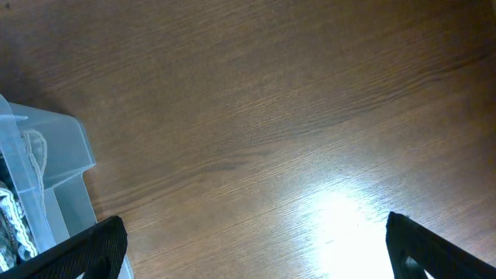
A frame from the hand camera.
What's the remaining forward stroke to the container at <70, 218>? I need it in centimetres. Still 16.7 centimetres.
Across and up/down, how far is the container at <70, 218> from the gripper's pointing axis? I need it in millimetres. You'd move 220 millimetres to the left and 148 millimetres down.
